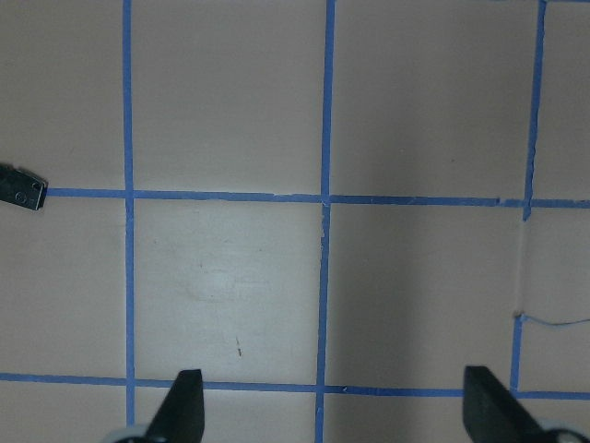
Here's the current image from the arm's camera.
From the viewpoint of this photo, pixel (498, 113) is 19.9 inches away.
The camera is separated from pixel (479, 394) by 5.2 inches.
The direct distance between pixel (347, 32) and pixel (37, 277) works out to 19.0 inches.
The actual distance between pixel (479, 394) and pixel (5, 59) is close to 23.9 inches.
Pixel (37, 277) lies at roughly 21.0 inches from the camera.
The depth of pixel (347, 32) is 19.7 inches.
